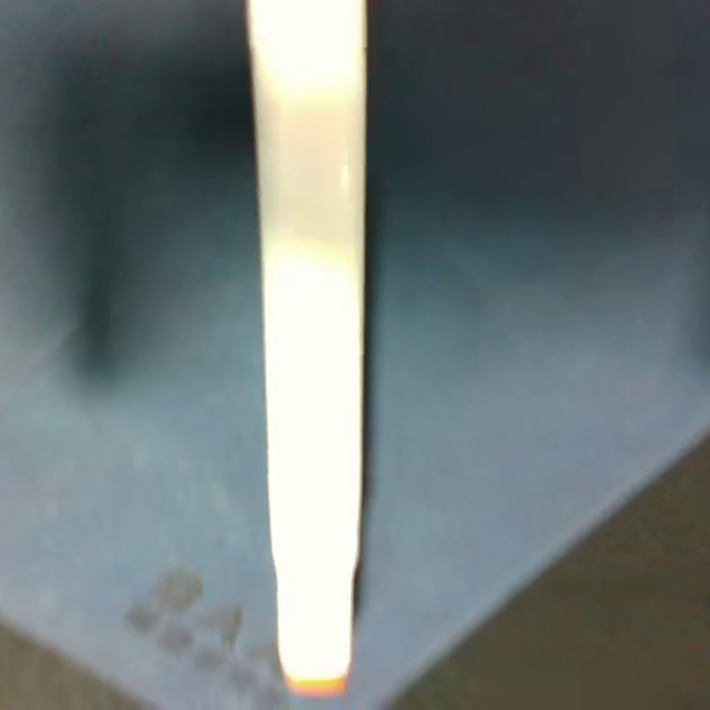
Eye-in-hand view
**Question:** Robot, how far forward along the gripper's axis is the pen from your fingertips?
A: 5.3 centimeters
B: 3.2 centimeters
**Answer:** B

**Question:** Robot, how far forward along the gripper's axis is the notebook cover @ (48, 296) from your fingertips?
A: 0.9 centimeters
B: 4.0 centimeters
C: 8.5 centimeters
D: 1.8 centimeters
**Answer:** B

**Question:** In the image from the wrist camera, what shift lines the gripper up on the pen?
**Answer:** 0.2 centimeters to the left, 1.7 centimeters up

**Question:** how far is the notebook cover off the gripper line vertically in the hand cam
A: 2.7 centimeters up
B: 2.7 centimeters down
**Answer:** A

**Question:** Which way is the notebook cover from the fingertips, left or right, and how far?
A: 4.6 centimeters to the right
B: 4.6 centimeters to the left
**Answer:** B

